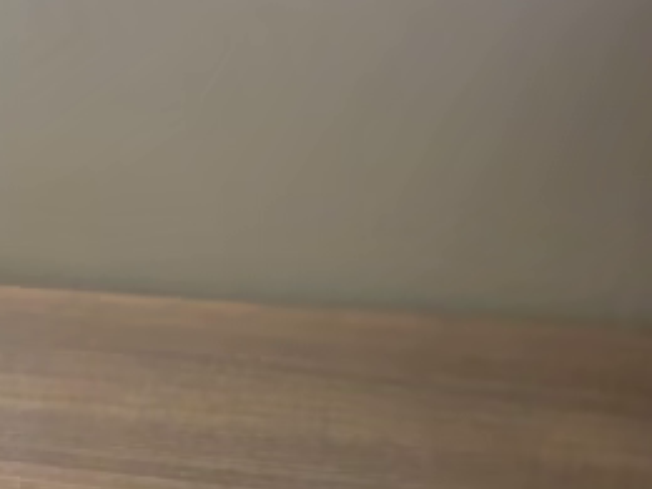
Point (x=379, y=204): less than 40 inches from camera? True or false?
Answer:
True
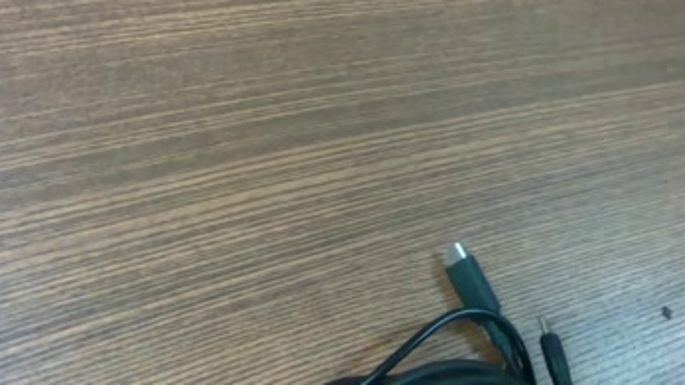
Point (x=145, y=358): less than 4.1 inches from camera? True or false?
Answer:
False
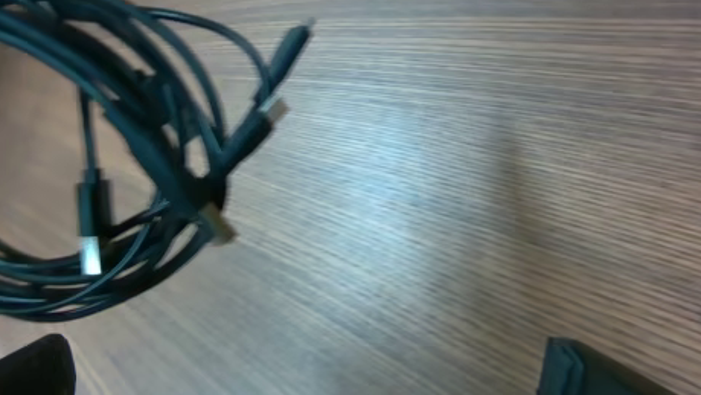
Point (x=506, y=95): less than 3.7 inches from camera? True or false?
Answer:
False
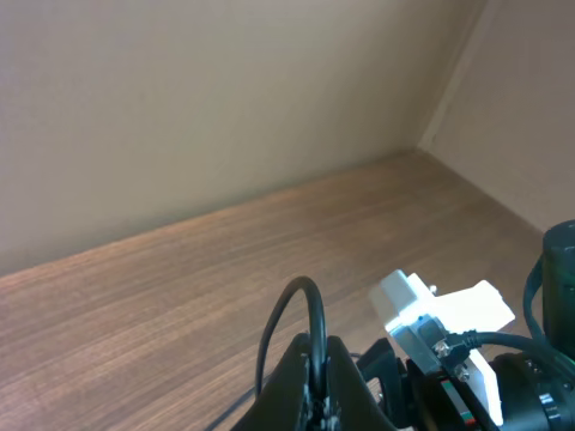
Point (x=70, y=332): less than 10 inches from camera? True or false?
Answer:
False
